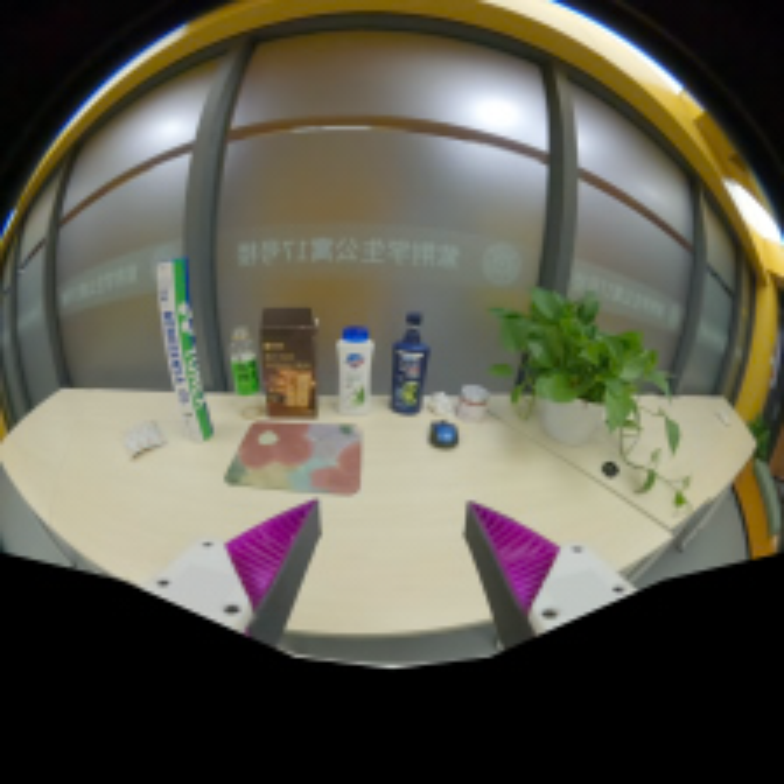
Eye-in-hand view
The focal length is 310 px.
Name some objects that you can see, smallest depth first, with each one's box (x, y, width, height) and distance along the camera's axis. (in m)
1. shuttlecock tube: [158, 259, 56, 182]; 0.398 m
2. potted green plant: [490, 287, 200, 221]; 0.544 m
3. floral mouse pad: [224, 424, 136, 70]; 0.555 m
4. brown box: [259, 308, 59, 108]; 0.592 m
5. green labeled bottle: [231, 326, 28, 70]; 0.601 m
6. black computer mouse: [430, 420, 28, 28]; 0.617 m
7. white bottle: [336, 326, 38, 90]; 0.644 m
8. dark blue pump bottle: [392, 312, 38, 104]; 0.663 m
9. white jar: [455, 385, 35, 39]; 0.693 m
10. crumpled white tissue: [427, 392, 28, 24]; 0.738 m

